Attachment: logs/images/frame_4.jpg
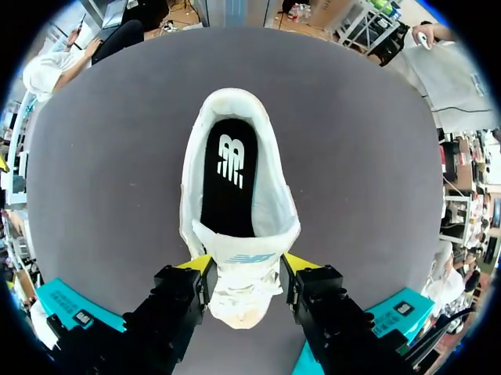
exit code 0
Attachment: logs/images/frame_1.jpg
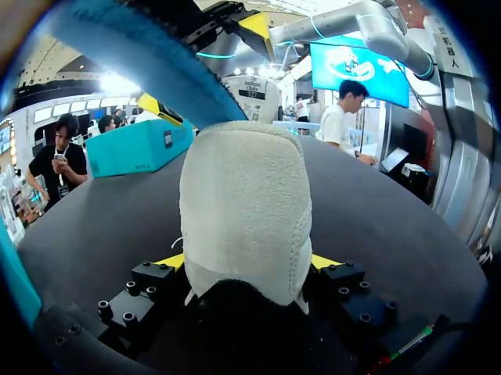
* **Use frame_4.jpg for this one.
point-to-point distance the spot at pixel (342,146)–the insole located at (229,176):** 8 inches.
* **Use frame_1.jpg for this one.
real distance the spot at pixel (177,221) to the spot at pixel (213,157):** 7 inches.
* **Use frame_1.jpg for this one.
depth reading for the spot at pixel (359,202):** 9 inches.
